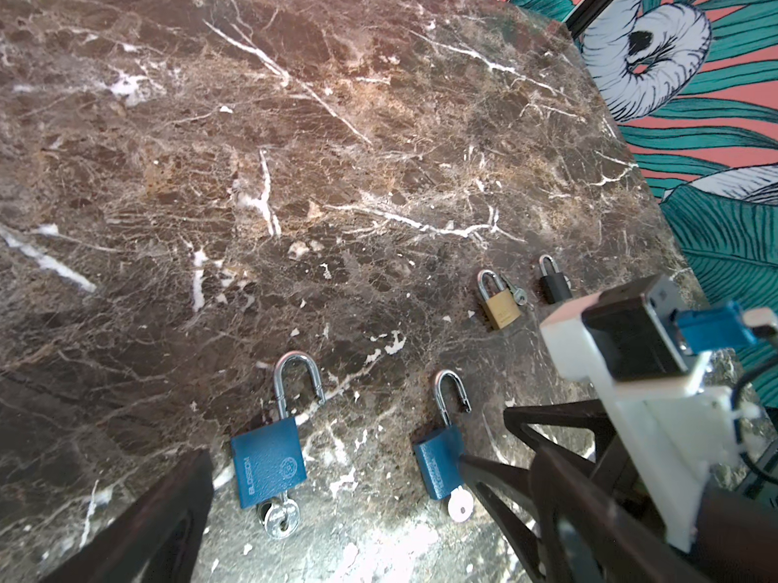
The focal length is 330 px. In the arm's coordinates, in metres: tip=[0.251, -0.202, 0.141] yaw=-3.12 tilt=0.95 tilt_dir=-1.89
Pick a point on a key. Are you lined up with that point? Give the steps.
Key: pixel (281, 519)
Spot straight below the gripper: (279, 452)
Gap right in the image ≈ 0.005 m
Gap up in the image ≈ -0.032 m
Image right, in the arm's axes = (cos(yaw), sin(yaw)) = (cos(-3.12), sin(-3.12)) = (-1.000, -0.022)
Image up, in the arm's axes = (-sin(yaw), cos(yaw)) = (0.022, -1.000)
Move = gap right * image right + gap up * image up = 0.005 * (-1.000, -0.022) + (-0.032) * (0.022, -1.000) = (-0.006, 0.032) m
Goal = tip + move = (0.251, -0.202) + (-0.006, 0.032) = (0.245, -0.170) m
Length of the move = sqrt((-0.006)^2 + 0.032^2) = 0.033 m
Lined up (within 0.02 m)? 0.033 >= 0.02, so no
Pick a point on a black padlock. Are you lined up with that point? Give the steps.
Black padlock: pixel (552, 284)
Spot straight below the gripper: (279, 452)
Gap right in the image ≈ 0.269 m
Gap up in the image ≈ 0.139 m
Image right, in the arm's axes = (cos(yaw), sin(yaw)) = (cos(-3.12), sin(-3.12)) = (-1.000, -0.022)
Image up, in the arm's axes = (-sin(yaw), cos(yaw)) = (0.022, -1.000)
Move = gap right * image right + gap up * image up = 0.269 * (-1.000, -0.022) + 0.139 * (0.022, -1.000) = (-0.266, -0.145) m
Goal = tip + move = (0.251, -0.202) + (-0.266, -0.145) = (-0.015, -0.347) m
Length of the move = sqrt((-0.266)^2 + (-0.145)^2) = 0.303 m
Lined up (within 0.02 m)? 0.303 >= 0.02, so no
